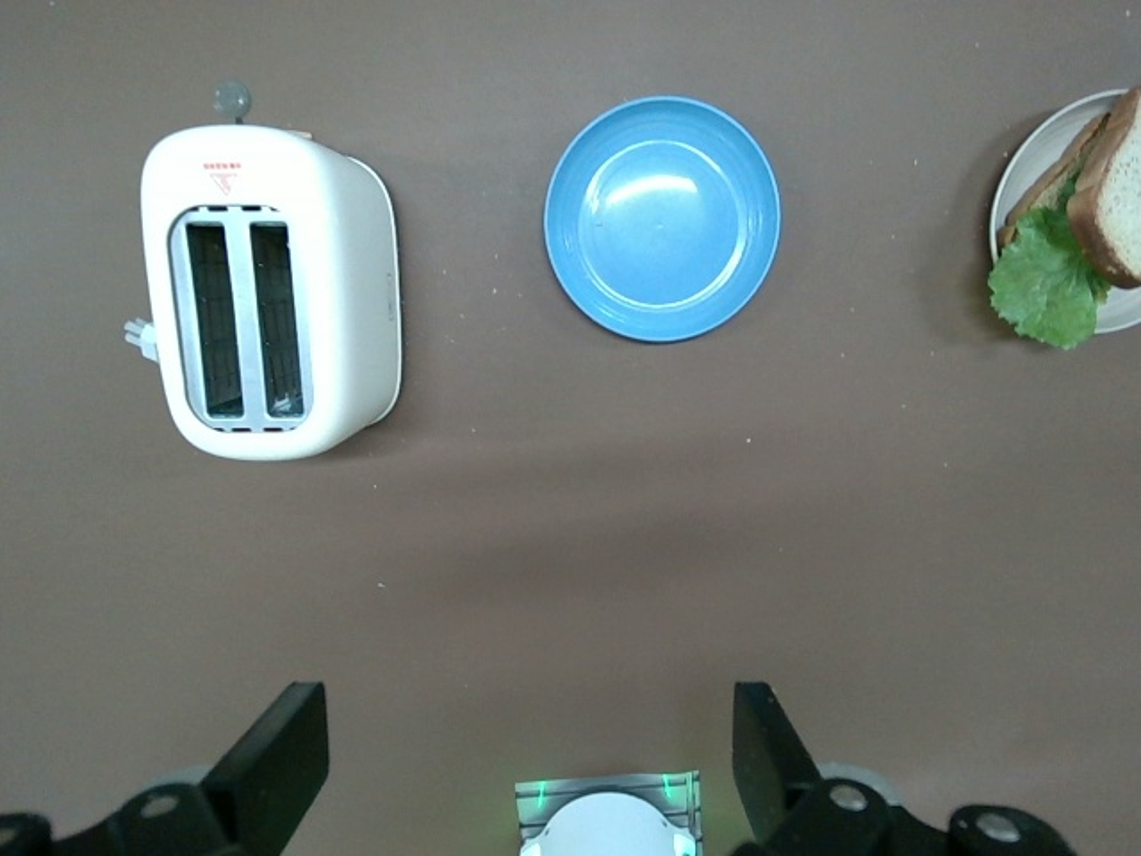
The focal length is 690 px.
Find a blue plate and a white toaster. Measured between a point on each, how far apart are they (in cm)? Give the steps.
Blue plate: at (664, 200), depth ≈ 59.2 cm
White toaster: at (271, 339), depth ≈ 47.8 cm
Offset across the image ≈ 31.7 cm
Depth offset = 59.2 − 47.8 = 11.4 cm
Distance = √(offset across the image² + depth offset²) = √(31.7² + 11.4²) = 33.7 cm
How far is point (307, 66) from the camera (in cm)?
57.1
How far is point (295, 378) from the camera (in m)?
0.50
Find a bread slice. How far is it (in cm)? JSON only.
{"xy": [1043, 195], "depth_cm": 57.5}
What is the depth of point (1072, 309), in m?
0.58
